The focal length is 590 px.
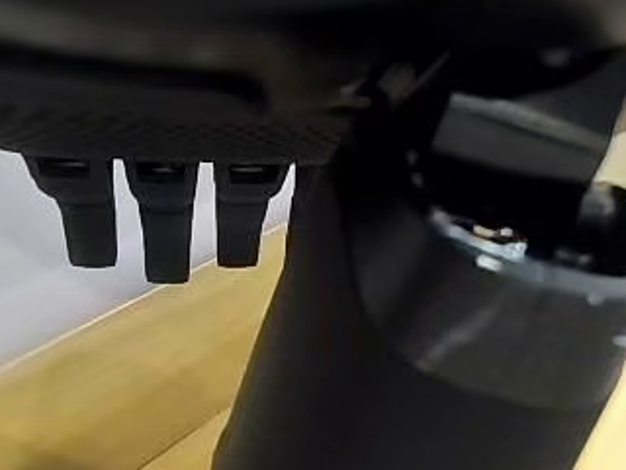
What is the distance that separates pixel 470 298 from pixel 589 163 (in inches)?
0.73

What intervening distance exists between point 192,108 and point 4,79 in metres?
0.019

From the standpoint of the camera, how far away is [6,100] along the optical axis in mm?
58

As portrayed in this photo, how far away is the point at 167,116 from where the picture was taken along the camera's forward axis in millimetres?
67

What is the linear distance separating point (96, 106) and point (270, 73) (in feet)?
0.066

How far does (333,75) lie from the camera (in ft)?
0.192

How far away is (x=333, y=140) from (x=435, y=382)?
0.103ft

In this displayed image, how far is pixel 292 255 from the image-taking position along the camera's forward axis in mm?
69

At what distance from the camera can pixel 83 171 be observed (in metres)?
0.113

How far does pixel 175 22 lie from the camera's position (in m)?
0.050

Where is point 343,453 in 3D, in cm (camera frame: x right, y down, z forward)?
(0.3, 2.4, 6.3)

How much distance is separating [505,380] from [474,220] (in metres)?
0.016

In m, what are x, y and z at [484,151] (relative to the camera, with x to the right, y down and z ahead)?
(0.016, -0.008, 0.061)

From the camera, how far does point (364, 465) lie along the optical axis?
0.206ft

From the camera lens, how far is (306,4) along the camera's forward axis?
51 mm

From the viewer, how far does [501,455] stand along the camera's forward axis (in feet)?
0.205

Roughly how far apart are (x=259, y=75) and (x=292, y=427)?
38mm

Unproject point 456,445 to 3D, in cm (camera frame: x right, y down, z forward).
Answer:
(1.4, 2.1, 6.1)
